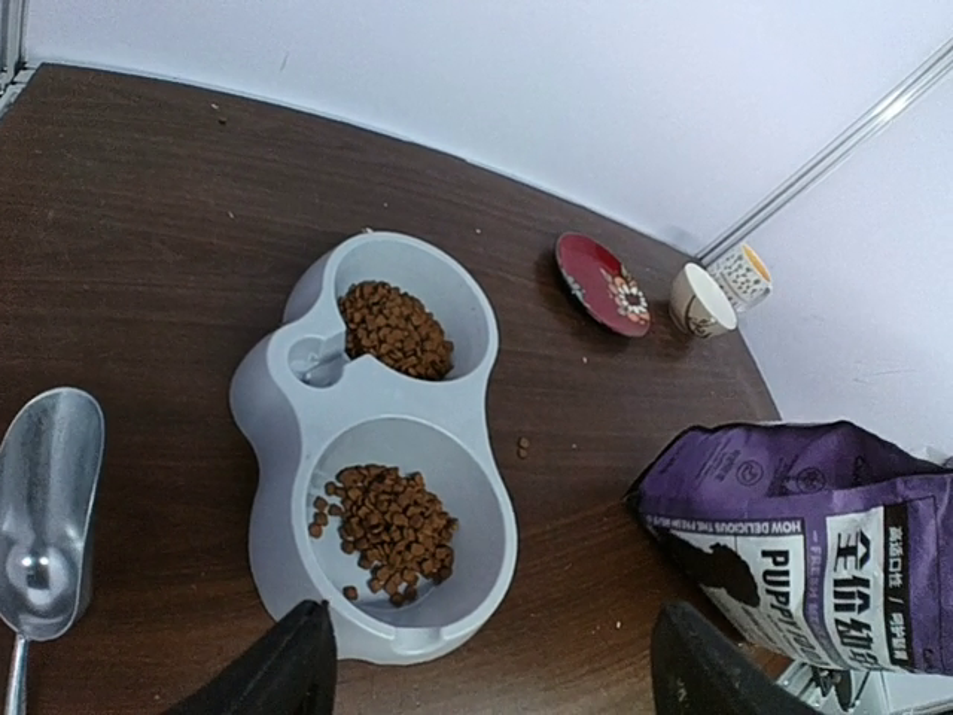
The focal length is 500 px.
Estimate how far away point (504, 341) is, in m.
0.460
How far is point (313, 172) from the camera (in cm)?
42.9
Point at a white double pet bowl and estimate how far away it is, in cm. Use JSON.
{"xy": [316, 410], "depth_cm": 26.1}
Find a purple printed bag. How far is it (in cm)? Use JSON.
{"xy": [812, 529], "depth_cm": 29.2}
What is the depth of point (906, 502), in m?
0.237
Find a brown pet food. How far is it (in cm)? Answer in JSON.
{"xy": [398, 528], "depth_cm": 28.7}
